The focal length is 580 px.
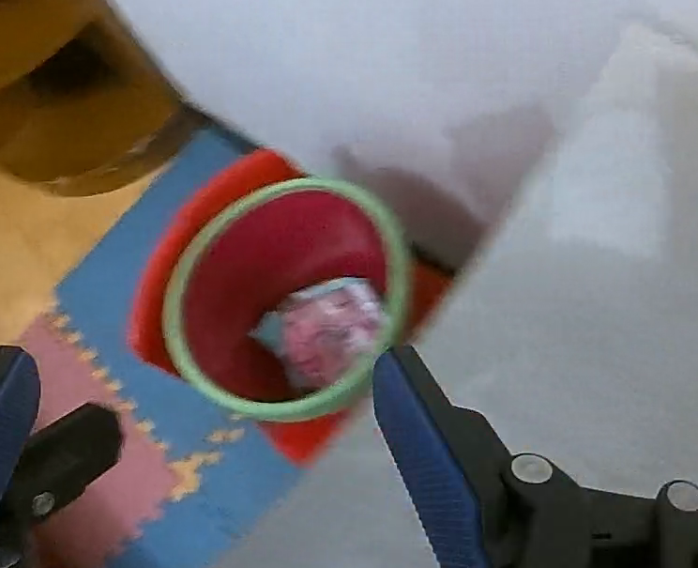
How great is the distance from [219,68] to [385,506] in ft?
2.481

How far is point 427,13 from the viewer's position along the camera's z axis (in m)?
0.389

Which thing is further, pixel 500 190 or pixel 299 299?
pixel 299 299

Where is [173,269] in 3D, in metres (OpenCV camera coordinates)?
(-0.190, -0.014, 0.604)

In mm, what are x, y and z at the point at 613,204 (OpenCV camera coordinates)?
(120, -31, 237)

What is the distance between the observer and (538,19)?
320 millimetres

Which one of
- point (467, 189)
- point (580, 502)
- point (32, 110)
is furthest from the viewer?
point (32, 110)

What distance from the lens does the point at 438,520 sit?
90 mm

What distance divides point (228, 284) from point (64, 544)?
765mm

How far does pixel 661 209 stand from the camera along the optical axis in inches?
9.10

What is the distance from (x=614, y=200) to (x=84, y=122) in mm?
1251

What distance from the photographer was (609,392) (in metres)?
0.214

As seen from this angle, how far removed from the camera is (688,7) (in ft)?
0.763

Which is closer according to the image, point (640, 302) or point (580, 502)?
point (580, 502)

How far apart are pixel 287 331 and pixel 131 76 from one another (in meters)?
0.785

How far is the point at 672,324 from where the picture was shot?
21.6 centimetres

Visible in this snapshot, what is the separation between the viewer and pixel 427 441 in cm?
9.5

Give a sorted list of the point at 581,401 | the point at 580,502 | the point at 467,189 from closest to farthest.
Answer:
1. the point at 580,502
2. the point at 581,401
3. the point at 467,189

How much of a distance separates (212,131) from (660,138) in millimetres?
1124

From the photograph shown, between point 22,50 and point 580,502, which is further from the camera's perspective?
point 22,50

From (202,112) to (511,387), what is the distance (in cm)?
113.0

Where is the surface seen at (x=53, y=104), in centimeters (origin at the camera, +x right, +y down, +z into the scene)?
(-72.2, -43.7, 123.5)

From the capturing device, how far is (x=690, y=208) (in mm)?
228
